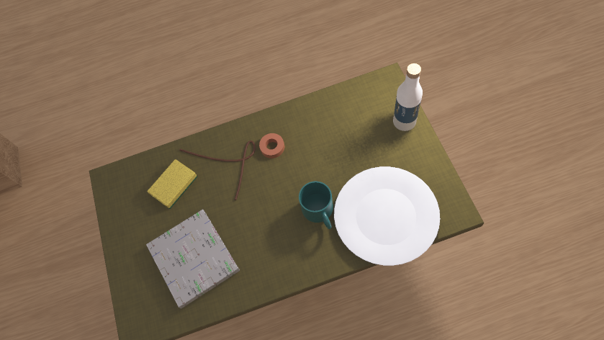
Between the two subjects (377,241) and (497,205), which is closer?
(377,241)

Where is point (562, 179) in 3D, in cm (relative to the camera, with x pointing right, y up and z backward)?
(98.9, -3.4, -193.7)

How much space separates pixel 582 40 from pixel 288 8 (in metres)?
1.301

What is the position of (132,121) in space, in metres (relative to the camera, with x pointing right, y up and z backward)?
(-0.747, 0.215, -2.227)

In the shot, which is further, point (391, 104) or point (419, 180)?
point (391, 104)

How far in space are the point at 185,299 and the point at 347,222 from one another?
0.423 metres

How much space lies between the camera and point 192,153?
135.6 centimetres

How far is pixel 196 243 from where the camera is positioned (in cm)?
123.4

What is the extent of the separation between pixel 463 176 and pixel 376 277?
527 mm

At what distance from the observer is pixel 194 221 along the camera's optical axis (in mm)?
1258

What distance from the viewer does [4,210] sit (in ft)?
6.893

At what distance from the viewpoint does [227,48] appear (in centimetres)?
234.6

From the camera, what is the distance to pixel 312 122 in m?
1.369

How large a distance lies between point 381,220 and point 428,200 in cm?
12.3

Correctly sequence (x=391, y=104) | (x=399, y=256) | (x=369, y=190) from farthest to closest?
(x=391, y=104)
(x=369, y=190)
(x=399, y=256)

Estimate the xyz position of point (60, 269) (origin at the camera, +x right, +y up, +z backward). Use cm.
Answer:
(-94.5, -38.8, -197.1)

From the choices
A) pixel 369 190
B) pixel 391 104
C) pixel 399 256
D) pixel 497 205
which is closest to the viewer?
pixel 399 256

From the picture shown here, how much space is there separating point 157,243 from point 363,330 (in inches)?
34.13

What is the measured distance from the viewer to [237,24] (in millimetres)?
2399

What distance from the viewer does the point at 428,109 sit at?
2114 millimetres

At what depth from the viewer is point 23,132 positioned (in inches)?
88.88

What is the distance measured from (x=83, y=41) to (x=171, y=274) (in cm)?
169.4
